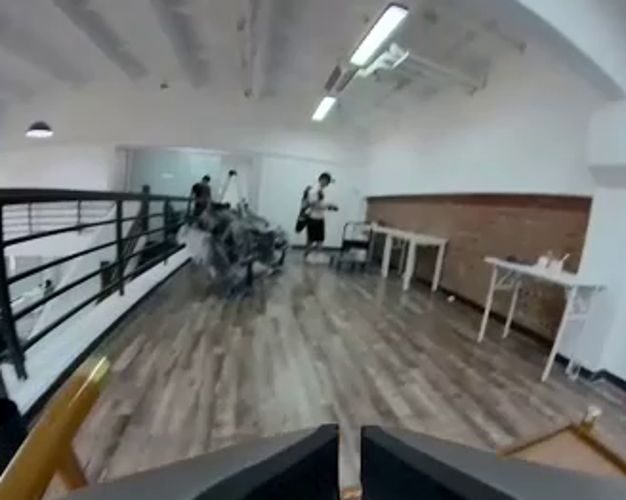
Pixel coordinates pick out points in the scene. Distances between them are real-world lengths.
Prompt: I'm wondering how far the point at 438,216 is from the point at 313,371.
Response: About 3.18m

Prompt: I'm wondering how far the point at 495,98 is from the point at 279,88.
Response: About 4.01m

Prompt: I'm wondering how far the point at 376,352 is from the point at 329,285.
Response: About 1.78m

Prompt: Between the point at 438,216 and the point at 376,352, which is nearer the lens?
Response: The point at 376,352

